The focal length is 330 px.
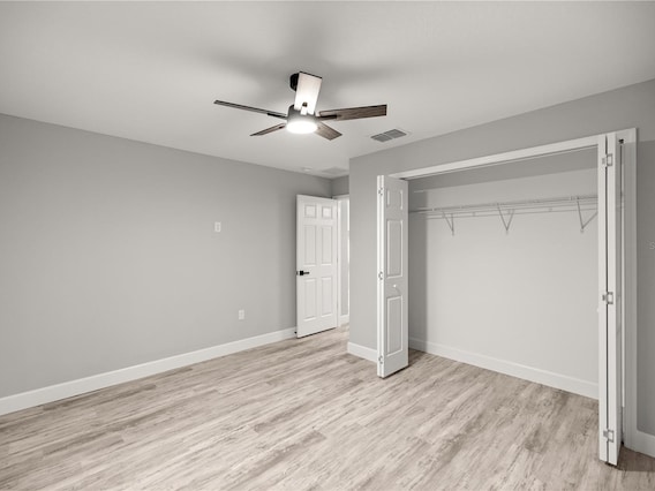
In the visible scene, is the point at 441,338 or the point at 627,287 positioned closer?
the point at 627,287

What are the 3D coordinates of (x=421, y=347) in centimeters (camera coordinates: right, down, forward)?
(126, 137, 450)

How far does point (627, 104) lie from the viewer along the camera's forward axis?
2532mm

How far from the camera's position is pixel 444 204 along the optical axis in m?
4.27

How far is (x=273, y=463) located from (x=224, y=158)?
3616 millimetres

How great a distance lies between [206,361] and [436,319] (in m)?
2.99

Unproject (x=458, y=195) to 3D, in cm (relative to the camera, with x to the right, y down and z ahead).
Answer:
(161, -62, 415)

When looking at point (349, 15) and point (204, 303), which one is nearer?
point (349, 15)

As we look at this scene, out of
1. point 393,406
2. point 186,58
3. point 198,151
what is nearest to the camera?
point 186,58

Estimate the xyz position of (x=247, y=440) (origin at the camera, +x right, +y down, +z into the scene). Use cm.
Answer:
(-61, 148, 251)

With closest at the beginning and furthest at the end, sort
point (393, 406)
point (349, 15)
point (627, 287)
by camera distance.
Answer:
point (349, 15) < point (627, 287) < point (393, 406)

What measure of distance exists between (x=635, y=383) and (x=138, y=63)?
4096 mm

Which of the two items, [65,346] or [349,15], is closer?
[349,15]

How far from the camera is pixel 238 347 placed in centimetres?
458

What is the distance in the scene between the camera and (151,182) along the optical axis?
12.6 ft

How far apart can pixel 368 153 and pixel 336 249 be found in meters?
1.98

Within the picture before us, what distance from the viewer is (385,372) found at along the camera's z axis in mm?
3651

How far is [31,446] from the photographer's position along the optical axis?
2.44m

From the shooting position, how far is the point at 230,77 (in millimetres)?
2332

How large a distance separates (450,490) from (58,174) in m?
4.15

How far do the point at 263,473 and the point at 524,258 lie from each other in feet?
10.5

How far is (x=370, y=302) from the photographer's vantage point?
4323mm

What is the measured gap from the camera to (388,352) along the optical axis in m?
3.68
